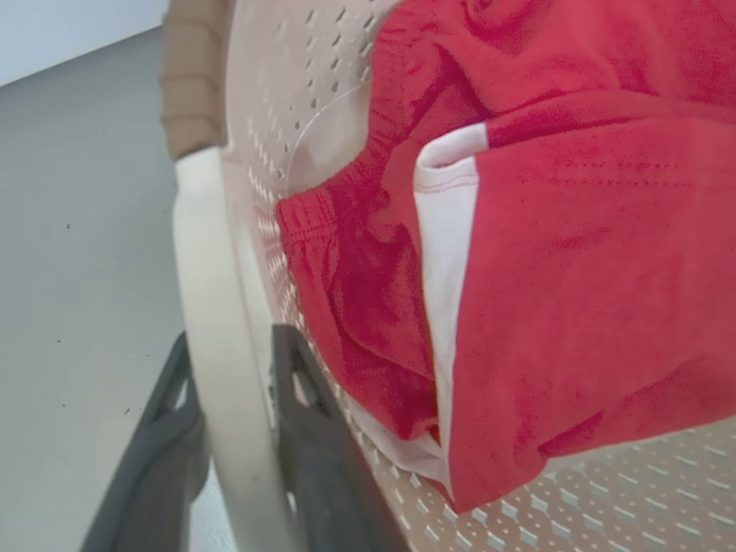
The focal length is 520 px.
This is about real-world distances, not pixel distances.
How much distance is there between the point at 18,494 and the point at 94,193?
0.195 meters

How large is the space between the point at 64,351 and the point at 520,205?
27.1 cm

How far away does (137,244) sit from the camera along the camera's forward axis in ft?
0.973

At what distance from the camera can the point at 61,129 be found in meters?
0.288

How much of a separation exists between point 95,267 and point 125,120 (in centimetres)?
9.2

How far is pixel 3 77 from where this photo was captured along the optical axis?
0.835ft

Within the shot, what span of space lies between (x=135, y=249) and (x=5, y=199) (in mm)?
88

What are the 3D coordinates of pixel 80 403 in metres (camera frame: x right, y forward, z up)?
(-0.178, 0.290, -0.080)

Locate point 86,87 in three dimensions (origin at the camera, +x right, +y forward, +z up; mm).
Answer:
(-170, 291, 117)

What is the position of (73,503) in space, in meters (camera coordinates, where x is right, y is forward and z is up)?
(-0.179, 0.280, -0.140)

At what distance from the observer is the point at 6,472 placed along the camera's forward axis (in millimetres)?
274

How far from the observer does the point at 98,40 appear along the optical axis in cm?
25.5

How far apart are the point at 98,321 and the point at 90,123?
12.3 cm

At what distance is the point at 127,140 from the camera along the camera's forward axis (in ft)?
0.973

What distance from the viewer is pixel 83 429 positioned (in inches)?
11.38

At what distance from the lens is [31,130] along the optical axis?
0.932ft

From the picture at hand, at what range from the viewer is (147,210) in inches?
11.73
